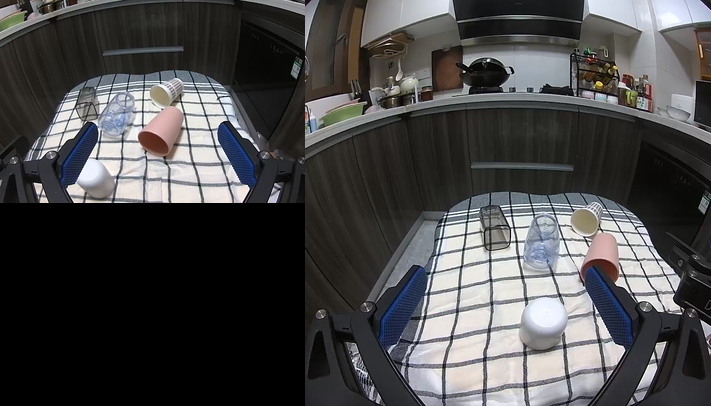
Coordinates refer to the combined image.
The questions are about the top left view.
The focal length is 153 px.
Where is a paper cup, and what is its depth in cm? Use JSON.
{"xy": [166, 92], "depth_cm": 40.9}
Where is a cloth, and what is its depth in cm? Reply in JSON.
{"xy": [180, 182], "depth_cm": 24.7}
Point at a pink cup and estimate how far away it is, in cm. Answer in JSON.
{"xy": [161, 132], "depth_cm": 28.2}
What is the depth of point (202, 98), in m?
0.466
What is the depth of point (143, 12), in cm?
91.7
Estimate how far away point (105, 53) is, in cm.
108.1
